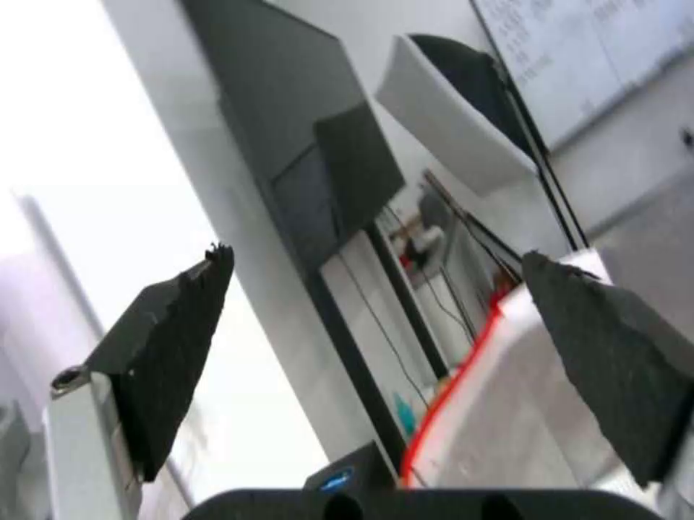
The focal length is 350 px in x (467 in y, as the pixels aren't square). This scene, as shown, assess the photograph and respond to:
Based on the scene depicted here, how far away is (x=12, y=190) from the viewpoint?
106.0 cm

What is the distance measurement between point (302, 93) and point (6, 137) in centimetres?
88.0

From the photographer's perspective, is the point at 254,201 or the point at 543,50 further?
the point at 543,50

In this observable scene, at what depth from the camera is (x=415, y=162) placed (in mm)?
2839

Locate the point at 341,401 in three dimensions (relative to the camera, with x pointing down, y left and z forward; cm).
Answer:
(30.1, 2.1, 100.0)

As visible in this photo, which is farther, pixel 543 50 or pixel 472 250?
pixel 472 250

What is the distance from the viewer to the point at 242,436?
94.9cm

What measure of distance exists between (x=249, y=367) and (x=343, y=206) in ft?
1.365

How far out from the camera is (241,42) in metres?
0.846

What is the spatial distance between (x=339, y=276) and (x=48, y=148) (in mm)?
895

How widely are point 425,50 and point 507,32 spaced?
115.9 centimetres

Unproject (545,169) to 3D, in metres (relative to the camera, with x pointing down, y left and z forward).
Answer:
(-0.361, -1.033, 1.833)

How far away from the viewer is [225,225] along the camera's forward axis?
0.886m

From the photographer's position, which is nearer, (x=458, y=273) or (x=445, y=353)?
(x=445, y=353)

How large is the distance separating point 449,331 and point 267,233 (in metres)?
1.173

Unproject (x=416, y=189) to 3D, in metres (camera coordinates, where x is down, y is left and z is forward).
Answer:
(-0.437, -0.556, 2.874)

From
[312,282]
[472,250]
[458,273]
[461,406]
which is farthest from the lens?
[472,250]

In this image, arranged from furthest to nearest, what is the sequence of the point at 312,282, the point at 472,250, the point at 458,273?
the point at 472,250 > the point at 458,273 > the point at 312,282

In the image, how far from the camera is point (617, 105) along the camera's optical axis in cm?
227.1

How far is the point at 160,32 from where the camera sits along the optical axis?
937 millimetres

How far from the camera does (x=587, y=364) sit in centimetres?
9.5

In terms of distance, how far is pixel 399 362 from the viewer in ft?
4.317

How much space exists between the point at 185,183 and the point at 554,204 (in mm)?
1822
